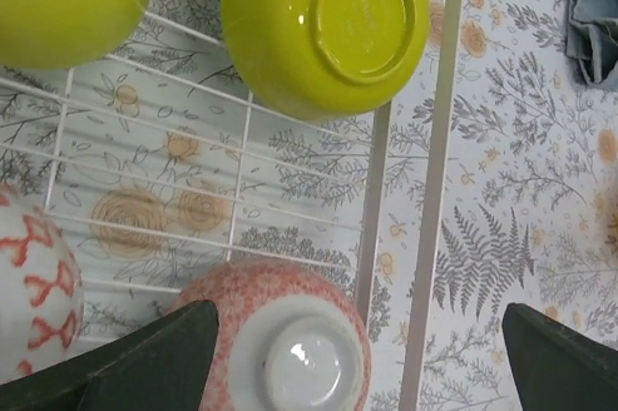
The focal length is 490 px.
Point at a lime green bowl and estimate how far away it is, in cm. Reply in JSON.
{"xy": [324, 25], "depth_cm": 22.5}
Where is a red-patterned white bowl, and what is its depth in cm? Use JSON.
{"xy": [16, 282], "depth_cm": 16.9}
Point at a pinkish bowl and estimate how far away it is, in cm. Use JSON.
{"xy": [286, 382], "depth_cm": 20.9}
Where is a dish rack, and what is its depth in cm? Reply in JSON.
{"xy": [439, 150], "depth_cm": 26.3}
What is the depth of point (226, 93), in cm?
30.4
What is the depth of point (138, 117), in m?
0.28
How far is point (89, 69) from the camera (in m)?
0.26
